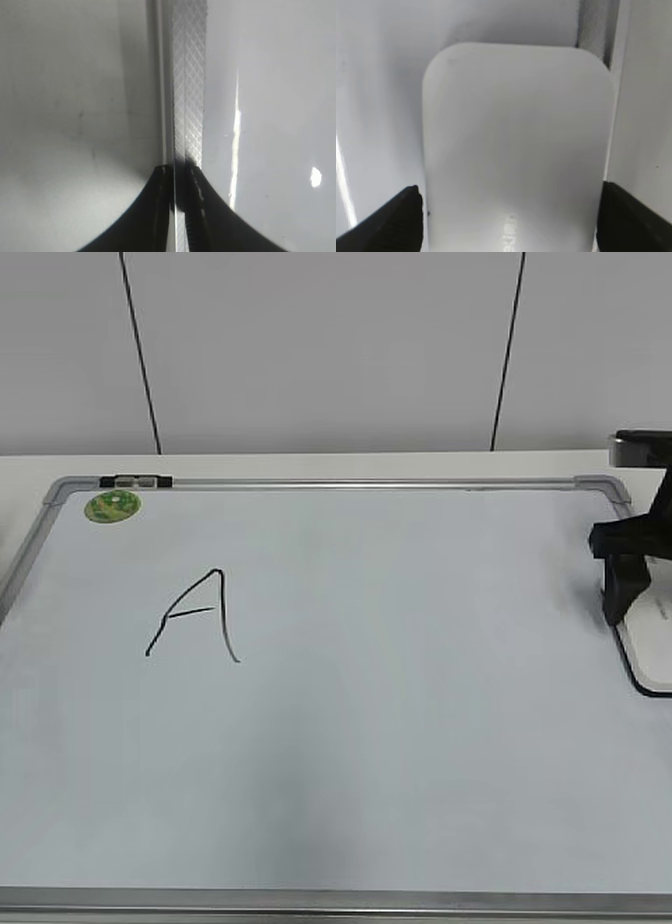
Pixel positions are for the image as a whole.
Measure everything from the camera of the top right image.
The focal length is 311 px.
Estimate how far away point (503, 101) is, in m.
0.10
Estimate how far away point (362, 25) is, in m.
0.13
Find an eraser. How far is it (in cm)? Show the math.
Position in the image: (514, 159)
Edges: (425, 173), (603, 173)
Size in the image = 603 − 425 = 178 px
Real size ≈ 6.3 cm
Distance from the camera = focal length × real size ÷ size in the image = 311 × 6.3 ÷ 178 = 11.0 cm
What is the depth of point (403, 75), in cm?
13.8
